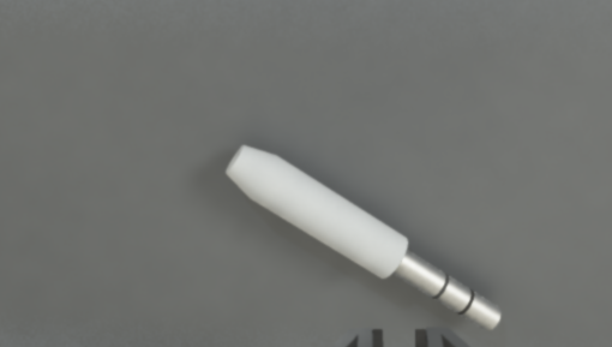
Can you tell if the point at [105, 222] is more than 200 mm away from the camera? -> No.
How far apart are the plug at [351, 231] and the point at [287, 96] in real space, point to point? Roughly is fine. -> 31 mm.
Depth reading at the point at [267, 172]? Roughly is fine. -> 144 mm.
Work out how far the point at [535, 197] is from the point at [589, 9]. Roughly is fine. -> 43 mm.
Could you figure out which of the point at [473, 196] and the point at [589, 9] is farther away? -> The point at [473, 196].
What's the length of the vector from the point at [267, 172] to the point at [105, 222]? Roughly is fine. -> 44 mm.
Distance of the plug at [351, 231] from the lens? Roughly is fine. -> 148 mm.
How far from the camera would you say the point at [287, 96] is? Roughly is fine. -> 145 mm.
